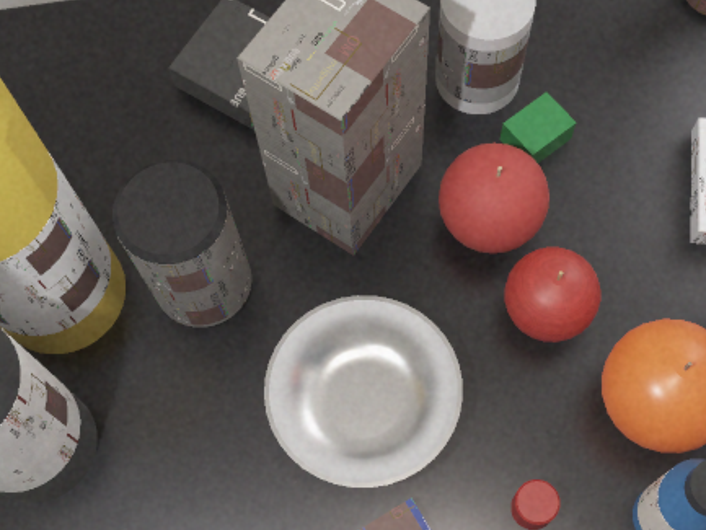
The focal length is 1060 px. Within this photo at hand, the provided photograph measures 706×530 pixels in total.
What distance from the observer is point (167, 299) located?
66.6cm

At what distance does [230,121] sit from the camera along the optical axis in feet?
2.532

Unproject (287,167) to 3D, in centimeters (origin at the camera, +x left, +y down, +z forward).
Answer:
(4.0, -6.1, 66.4)

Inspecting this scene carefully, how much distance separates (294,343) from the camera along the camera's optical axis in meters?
0.682

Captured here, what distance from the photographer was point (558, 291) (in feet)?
2.151

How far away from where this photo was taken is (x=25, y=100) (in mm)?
784

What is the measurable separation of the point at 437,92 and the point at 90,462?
35.3cm

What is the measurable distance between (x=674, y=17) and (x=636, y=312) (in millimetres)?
237

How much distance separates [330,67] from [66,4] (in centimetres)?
33.1

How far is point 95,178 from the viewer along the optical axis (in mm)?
758

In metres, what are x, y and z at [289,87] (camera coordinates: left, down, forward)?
(0.033, -0.093, 0.565)

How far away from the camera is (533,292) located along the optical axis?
659 mm

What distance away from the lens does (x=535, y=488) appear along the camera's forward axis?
2.097 feet

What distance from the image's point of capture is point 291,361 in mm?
683

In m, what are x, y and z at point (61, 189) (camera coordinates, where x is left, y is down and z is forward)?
(0.160, -0.041, 0.589)
